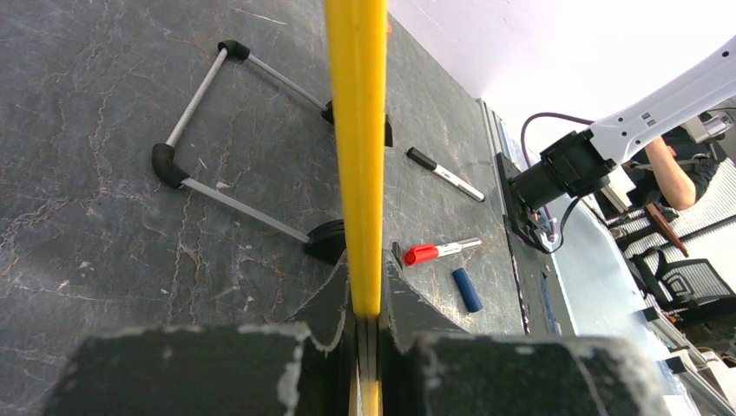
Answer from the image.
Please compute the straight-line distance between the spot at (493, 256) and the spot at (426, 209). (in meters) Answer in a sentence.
The spot at (493, 256) and the spot at (426, 209) are 0.115 meters apart.

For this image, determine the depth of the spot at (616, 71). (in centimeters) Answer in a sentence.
The spot at (616, 71) lies at roughly 75.9 centimeters from the camera.

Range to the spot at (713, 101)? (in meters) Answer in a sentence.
The camera is separated from the spot at (713, 101) by 0.400 meters.

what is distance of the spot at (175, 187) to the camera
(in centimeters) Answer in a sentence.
In this image, the depth of the spot at (175, 187) is roughly 20.3 centimeters.

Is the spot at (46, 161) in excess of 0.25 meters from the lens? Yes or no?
no

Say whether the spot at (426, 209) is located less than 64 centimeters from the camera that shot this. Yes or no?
yes

